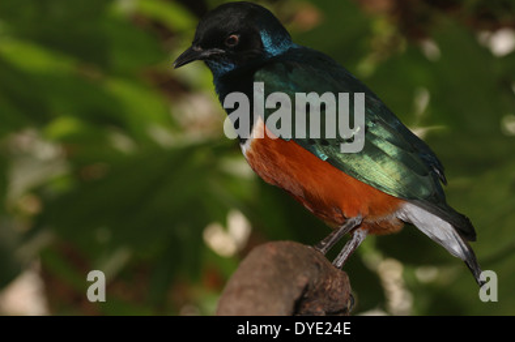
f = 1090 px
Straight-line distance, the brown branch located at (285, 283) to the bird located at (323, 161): eight centimetres.
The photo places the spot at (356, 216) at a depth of forty-nine centimetres.
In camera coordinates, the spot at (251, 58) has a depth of fifty centimetres.
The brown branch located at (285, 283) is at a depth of forty-three centimetres.
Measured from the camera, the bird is forty-nine centimetres away.
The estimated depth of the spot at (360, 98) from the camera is forty-five centimetres.
